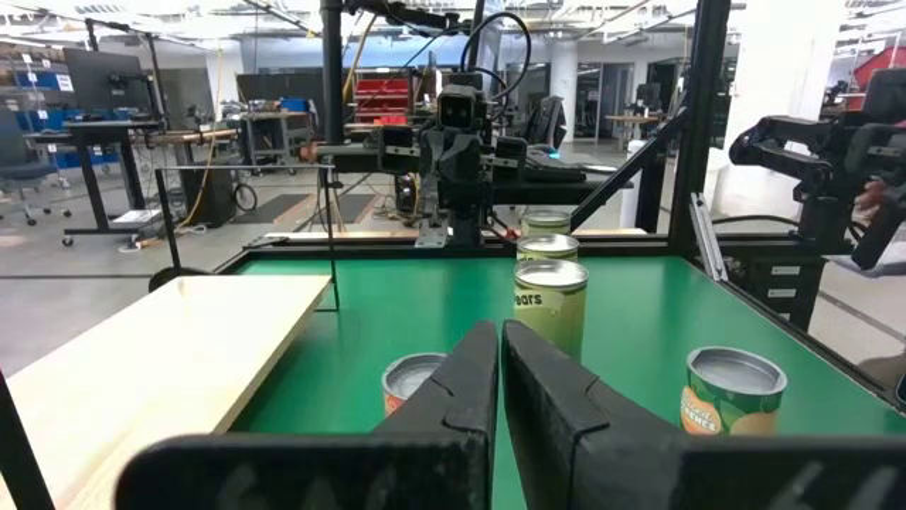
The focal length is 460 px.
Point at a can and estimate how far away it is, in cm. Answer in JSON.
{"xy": [734, 388], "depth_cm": 30.9}
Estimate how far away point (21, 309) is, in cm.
265.7
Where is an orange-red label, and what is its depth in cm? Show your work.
Position in the image: (700, 415)
Edge pixels: (681, 410), (717, 410)
Span in pixels = 717 - 681 = 36 px
Real span ≈ 2.7 cm
Depth = focal length * real span / span in pixels = 460 * 2.7 / 36 = 34.5 cm
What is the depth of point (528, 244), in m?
0.55
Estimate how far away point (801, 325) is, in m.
0.78
